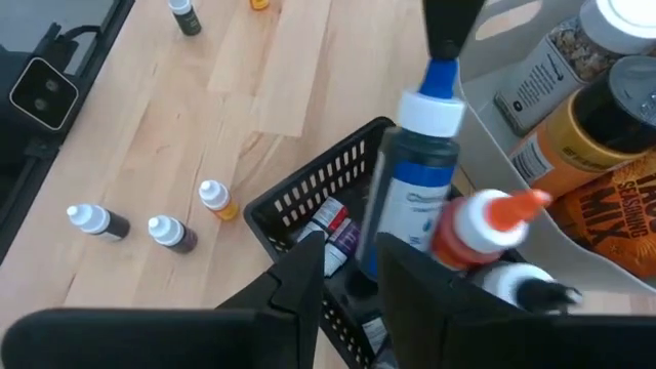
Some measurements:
line length the white cap @ [428, 114] to the bottle @ [92, 218] (centimetres):
21.4
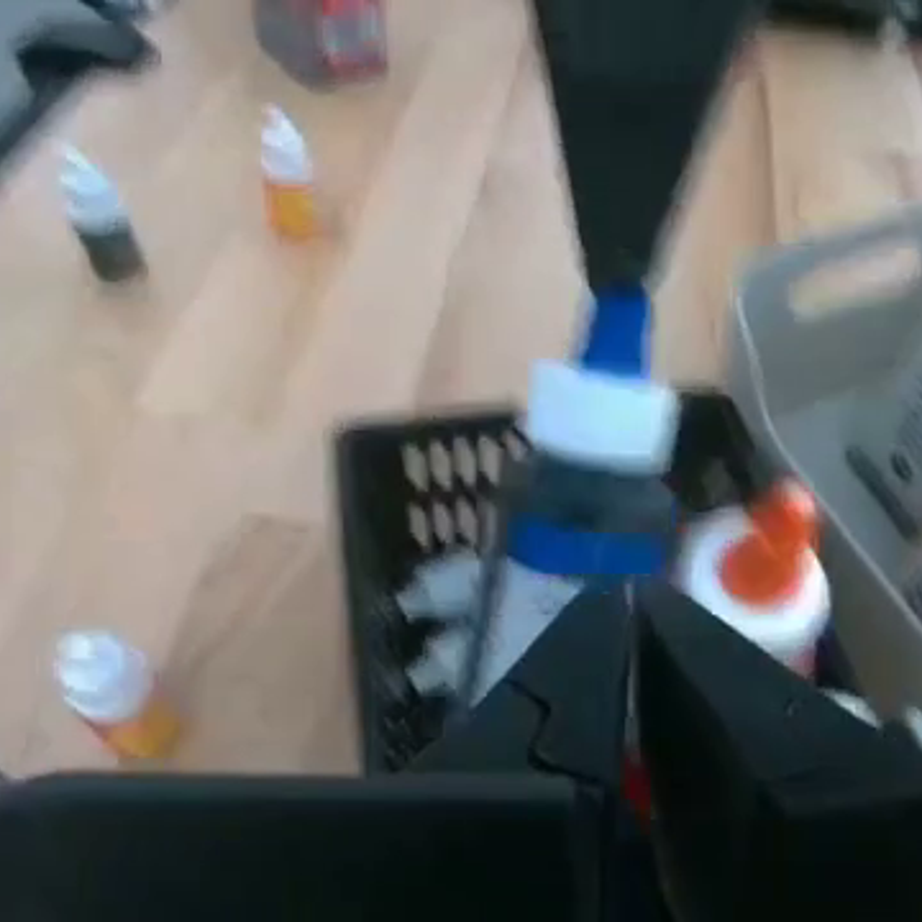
line length the white cap @ [600, 418] to the orange-tipped bottle @ [749, 567] (centimetres):
3.8
